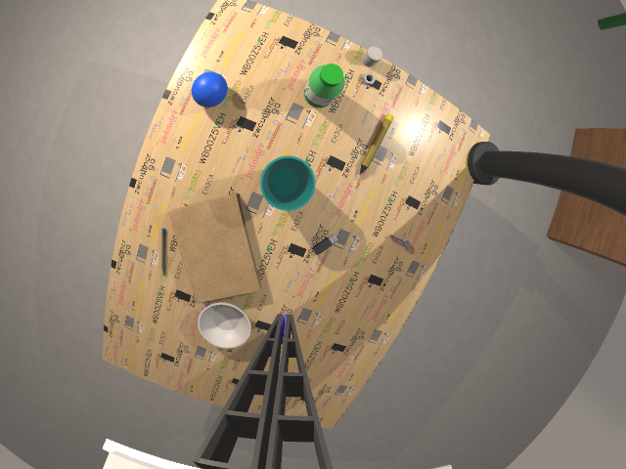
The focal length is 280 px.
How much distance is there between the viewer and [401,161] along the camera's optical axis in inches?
18.22

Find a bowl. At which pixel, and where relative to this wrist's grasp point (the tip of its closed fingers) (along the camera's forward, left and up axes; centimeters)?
[224, 325], offset (33.1, 15.0, -12.3)

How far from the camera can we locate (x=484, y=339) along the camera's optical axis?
1.42m

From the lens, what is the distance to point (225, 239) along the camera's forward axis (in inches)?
16.70

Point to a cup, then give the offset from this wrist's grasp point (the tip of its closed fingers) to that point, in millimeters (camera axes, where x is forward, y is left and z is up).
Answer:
(288, 183), offset (290, 25, 130)

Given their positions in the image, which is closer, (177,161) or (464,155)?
(177,161)

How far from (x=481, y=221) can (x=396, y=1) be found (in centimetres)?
114.0

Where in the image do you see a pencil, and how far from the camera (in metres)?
(163, 249), 0.430 metres

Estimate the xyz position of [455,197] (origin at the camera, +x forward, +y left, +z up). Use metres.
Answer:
(0.495, -0.281, 0.072)

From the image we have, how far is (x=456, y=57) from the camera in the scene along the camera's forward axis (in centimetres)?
100.5

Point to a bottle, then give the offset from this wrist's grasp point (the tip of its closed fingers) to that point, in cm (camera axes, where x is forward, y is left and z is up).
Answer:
(324,85), offset (18.3, -3.0, 24.6)

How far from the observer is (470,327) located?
1.37 metres

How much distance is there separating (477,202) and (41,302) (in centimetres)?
236.0

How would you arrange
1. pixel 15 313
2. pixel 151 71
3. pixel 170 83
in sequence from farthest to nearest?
pixel 15 313 > pixel 151 71 > pixel 170 83

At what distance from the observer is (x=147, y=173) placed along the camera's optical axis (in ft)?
1.32

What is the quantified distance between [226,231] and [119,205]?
857 mm

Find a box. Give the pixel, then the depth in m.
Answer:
[215,248], 0.425 m

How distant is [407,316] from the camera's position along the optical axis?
54.1cm

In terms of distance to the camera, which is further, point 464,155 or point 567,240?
point 567,240

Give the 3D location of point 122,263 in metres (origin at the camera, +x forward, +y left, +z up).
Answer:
(0.429, 0.352, -0.053)

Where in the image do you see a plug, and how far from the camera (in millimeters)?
[324,244], 469 millimeters

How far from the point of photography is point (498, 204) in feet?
3.98

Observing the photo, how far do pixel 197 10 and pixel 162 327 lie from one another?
1173mm
